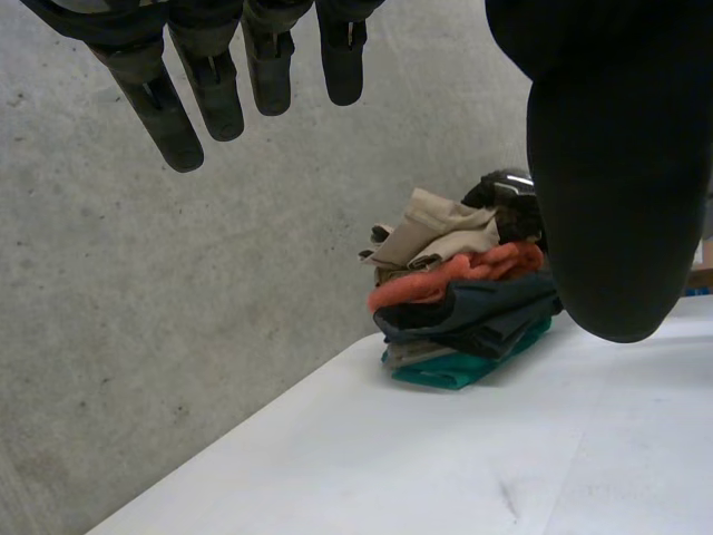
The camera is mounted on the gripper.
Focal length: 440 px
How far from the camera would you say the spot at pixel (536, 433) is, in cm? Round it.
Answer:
42 cm
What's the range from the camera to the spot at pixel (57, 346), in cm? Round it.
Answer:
58 cm
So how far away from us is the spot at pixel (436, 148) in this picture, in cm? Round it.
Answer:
135 cm
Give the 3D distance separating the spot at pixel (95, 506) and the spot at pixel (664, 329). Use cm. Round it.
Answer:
77 cm
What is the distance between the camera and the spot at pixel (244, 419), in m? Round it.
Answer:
0.75 m
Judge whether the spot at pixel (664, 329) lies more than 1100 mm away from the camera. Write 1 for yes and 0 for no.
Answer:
0
